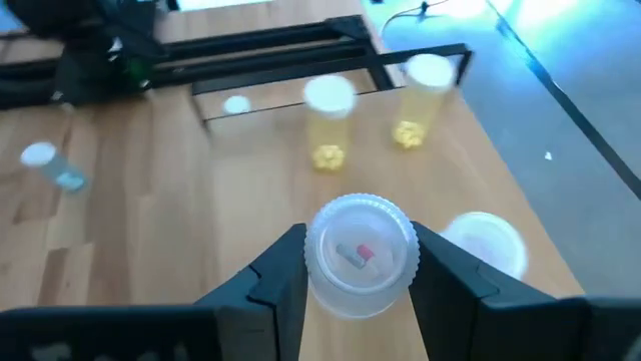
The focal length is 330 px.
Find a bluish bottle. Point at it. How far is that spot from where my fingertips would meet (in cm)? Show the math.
Where the fingertips would meet: at (359, 236), depth: about 10.9 cm
Bluish bottle: at (50, 164), depth: about 32.7 cm
Ahead = object depth - fingertip depth = 32.7 - 10.9 = 21.8 cm
Right of the fingertips: about -29.3 cm
Down from the fingertips: about -3.5 cm
Distance = sqrt(ahead^2 + right^2 + down^2) = sqrt(21.8^2 + (-29.3)^2 + (-3.5)^2) = 36.7 cm
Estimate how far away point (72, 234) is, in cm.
34.0
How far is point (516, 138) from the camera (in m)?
1.51
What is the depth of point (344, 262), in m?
0.09
